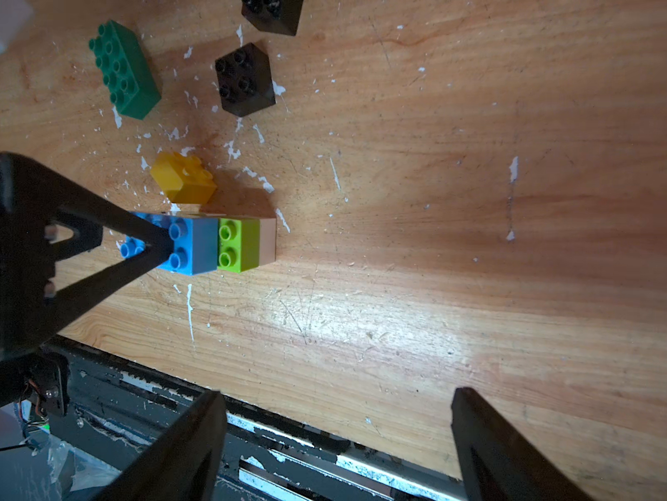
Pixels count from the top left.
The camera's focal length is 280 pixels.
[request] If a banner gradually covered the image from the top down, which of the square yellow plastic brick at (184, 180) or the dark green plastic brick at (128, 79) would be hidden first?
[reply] the dark green plastic brick
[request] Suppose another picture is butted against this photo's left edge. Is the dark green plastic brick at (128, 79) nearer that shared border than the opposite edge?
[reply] yes
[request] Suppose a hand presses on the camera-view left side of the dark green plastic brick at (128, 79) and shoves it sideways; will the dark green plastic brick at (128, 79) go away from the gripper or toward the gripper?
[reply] toward the gripper
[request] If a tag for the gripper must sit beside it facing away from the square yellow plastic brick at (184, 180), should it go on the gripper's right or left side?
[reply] right
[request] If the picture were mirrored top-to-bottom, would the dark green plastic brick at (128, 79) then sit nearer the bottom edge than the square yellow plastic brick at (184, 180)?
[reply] yes
